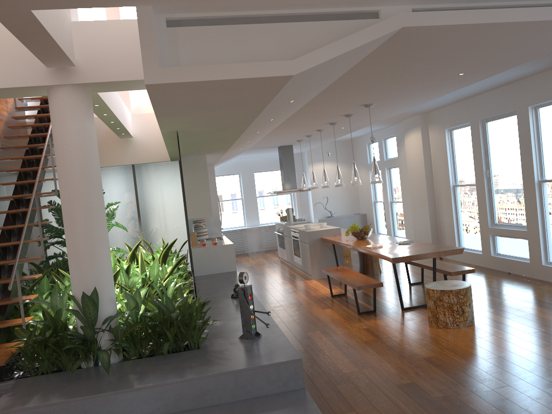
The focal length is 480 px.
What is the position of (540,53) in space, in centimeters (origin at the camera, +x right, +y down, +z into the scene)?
(230, -134, 417)

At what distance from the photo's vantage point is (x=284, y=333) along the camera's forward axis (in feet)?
17.4

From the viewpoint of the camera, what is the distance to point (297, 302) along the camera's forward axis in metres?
6.69

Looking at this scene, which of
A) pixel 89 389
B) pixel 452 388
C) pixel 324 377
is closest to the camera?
pixel 89 389

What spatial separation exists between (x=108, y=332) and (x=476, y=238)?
6.26 metres

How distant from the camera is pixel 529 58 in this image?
4.31 meters

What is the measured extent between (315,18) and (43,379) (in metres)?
3.24

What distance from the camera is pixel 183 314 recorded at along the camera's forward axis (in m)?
3.91

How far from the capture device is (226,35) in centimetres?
293

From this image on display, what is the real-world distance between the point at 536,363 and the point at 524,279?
3.11 metres

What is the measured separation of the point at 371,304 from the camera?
20.2 ft

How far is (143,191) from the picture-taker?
26.4 ft

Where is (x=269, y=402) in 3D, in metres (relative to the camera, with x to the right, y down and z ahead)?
(-0.04, 1.34, 3.27)

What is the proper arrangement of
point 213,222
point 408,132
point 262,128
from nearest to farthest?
1. point 262,128
2. point 408,132
3. point 213,222

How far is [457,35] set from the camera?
10.9 feet

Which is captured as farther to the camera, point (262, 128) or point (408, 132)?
point (408, 132)

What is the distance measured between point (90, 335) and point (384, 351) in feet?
8.40

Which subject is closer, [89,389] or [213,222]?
[89,389]

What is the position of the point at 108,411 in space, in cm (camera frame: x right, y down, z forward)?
(-112, 136, 319)

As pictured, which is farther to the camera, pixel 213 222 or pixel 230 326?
pixel 213 222

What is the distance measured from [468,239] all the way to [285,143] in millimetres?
3934

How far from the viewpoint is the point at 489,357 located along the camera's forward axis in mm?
4013

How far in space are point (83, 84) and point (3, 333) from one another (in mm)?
2340
